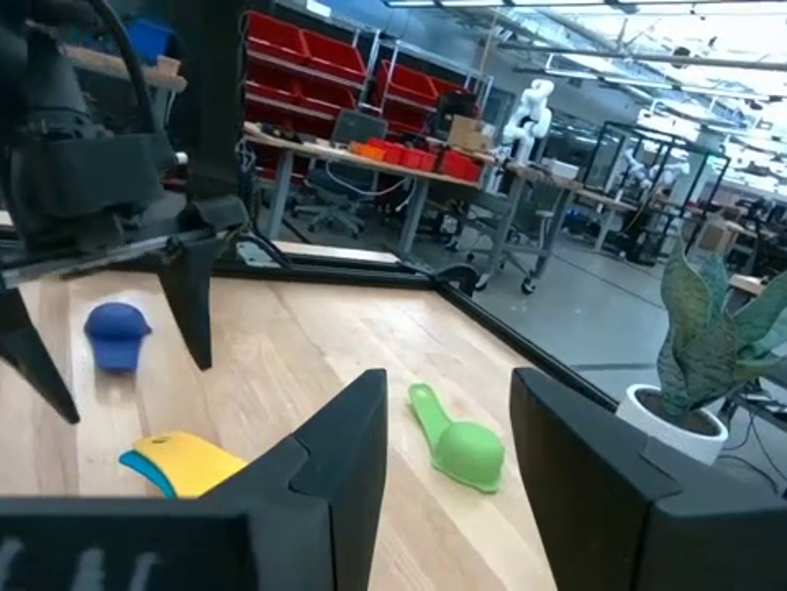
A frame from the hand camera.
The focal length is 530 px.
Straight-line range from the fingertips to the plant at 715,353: 17 inches.
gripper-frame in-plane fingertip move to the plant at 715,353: Right 10 inches, then down 6 inches.
